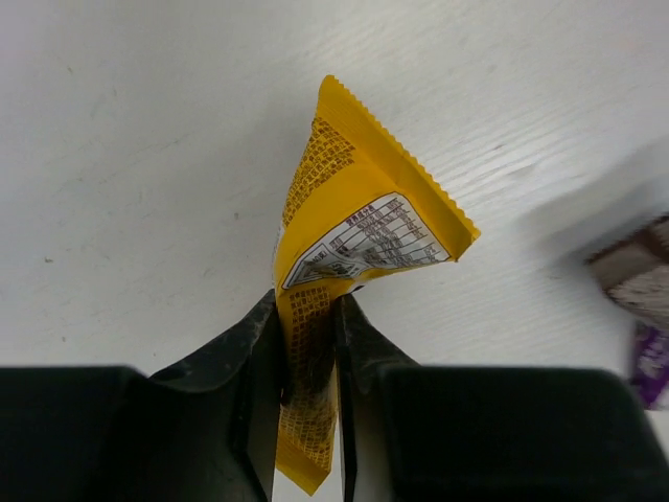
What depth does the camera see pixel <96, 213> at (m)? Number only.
0.188
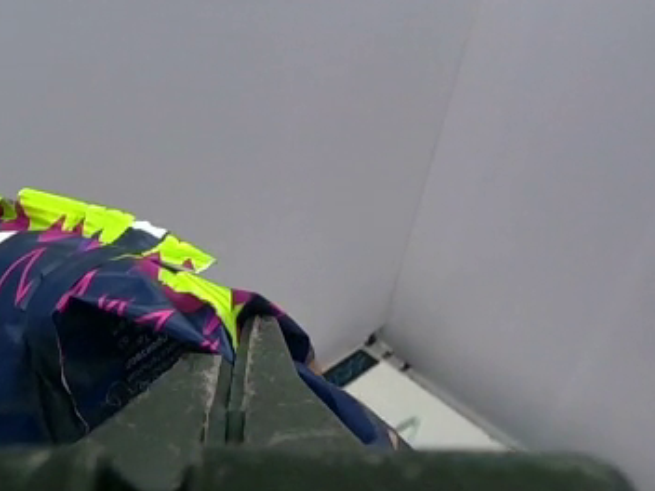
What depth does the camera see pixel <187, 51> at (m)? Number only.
0.504
